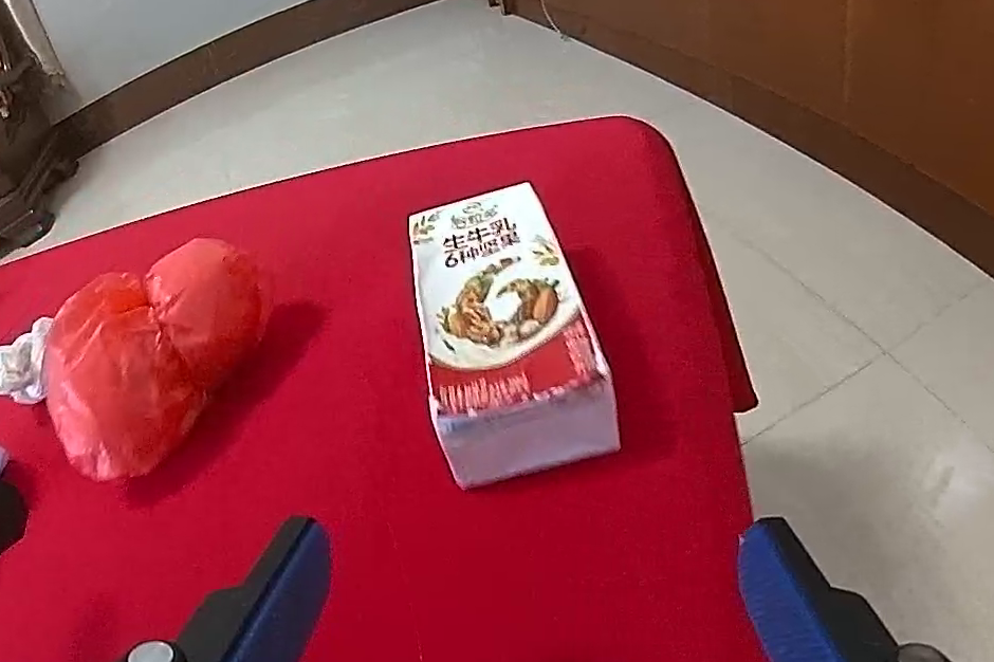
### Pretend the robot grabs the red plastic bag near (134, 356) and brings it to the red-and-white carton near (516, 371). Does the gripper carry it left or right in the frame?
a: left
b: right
b

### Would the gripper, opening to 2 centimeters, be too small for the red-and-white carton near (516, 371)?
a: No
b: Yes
b

